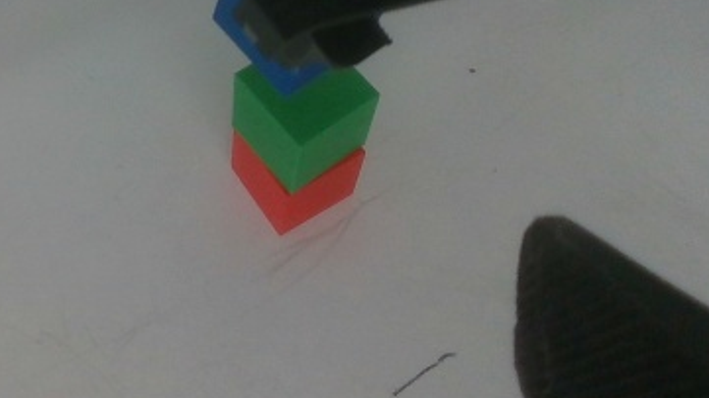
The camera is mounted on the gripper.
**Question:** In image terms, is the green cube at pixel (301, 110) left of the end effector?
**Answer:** No.

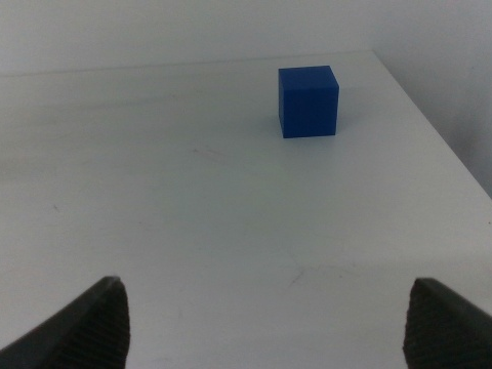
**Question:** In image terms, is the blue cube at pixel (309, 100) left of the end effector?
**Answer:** No.

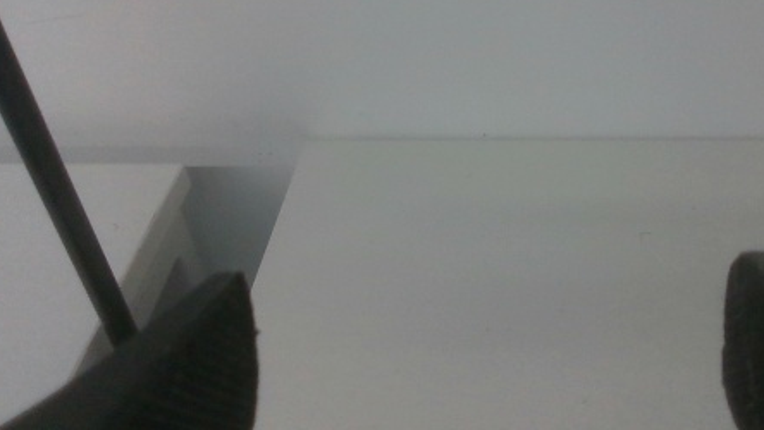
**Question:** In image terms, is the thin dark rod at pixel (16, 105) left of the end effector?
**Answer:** Yes.

